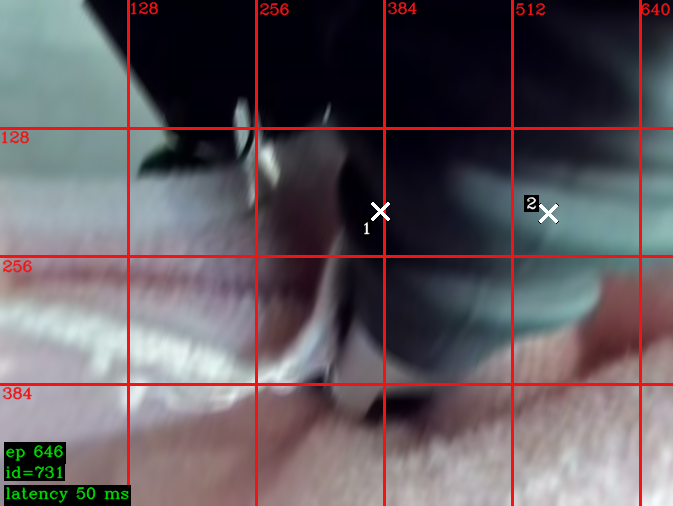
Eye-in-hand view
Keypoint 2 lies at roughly 52 millimeters from the camera.
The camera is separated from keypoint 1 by 63 millimeters.
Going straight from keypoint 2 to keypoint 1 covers 23 millimeters.
